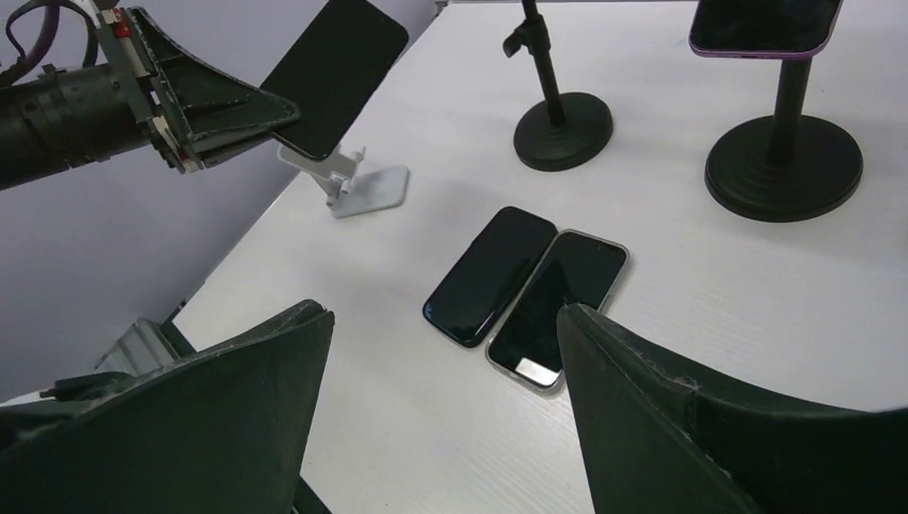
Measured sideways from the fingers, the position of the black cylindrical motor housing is 23.9 cm left.
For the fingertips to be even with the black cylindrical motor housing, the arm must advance 16.7 cm.
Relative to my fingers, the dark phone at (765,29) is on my right.
